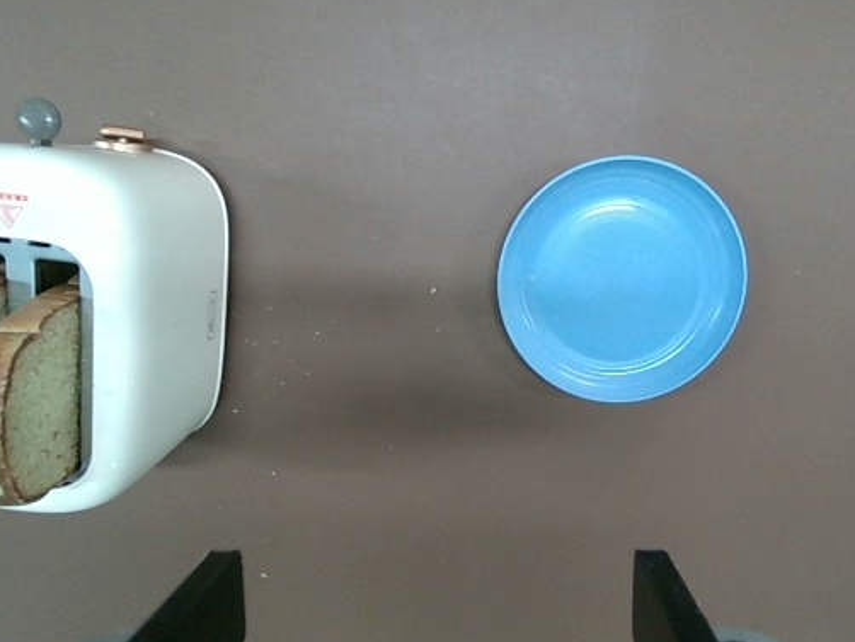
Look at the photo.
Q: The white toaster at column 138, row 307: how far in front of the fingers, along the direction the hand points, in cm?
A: 23.0 cm in the pointing direction.
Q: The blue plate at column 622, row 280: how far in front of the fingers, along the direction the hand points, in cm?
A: 38.2 cm in the pointing direction.
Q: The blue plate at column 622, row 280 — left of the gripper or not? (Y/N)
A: N
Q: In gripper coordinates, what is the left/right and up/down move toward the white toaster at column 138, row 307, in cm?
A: It's 19.4 cm left and 4.5 cm up.
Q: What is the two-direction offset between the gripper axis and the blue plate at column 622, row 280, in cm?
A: It's 12.4 cm right and 5.5 cm up in the gripper's frame.
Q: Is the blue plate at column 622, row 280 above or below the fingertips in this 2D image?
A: The blue plate at column 622, row 280 appears above the fingertips in the 2D image.
